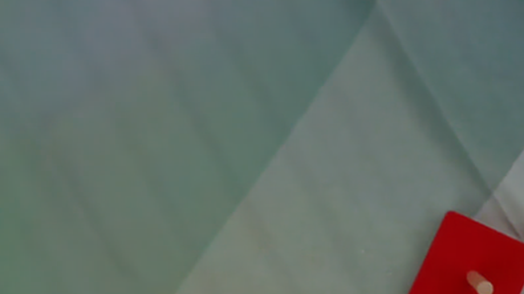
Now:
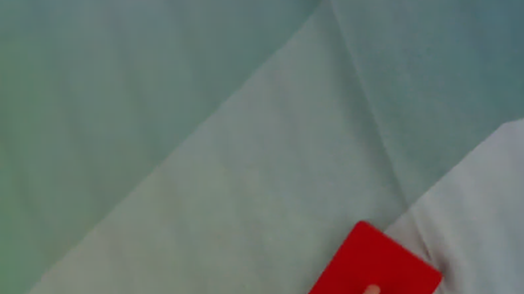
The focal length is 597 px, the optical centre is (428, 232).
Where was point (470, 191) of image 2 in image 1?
out of view
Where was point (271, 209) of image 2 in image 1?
[357, 220]
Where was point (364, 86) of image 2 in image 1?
[425, 84]
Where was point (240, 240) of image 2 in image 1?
[333, 256]
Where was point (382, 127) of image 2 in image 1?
[450, 120]
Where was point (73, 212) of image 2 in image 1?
[165, 260]
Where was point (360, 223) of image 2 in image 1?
[448, 213]
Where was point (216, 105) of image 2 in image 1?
[287, 130]
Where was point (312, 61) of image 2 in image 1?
[371, 70]
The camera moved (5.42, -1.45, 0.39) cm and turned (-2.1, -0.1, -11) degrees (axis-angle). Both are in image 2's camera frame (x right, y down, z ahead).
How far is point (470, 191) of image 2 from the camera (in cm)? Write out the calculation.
Same point in image 1: out of view, so can't triangulate
Depth by eye ≈ 35.0 cm
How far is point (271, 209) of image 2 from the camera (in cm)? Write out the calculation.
Same point in image 1: (357, 220)
Lens distortion: small
Without the rotation = (357, 220) rotated by (2.1, 0.1, 11) degrees = (364, 185)
Parallax in x = 364 - 271 = 93 px
Pixels from centre = 364 - 428 = -64 px
Depth = (focal length · move right - pixels from centre · move ahead) / parallax = (597 · 5.42 - (-64) · 0.39) / 93 = (3235.74 - (-24.96)) / 93 = 3260.7 / 93 = 35.1 cm
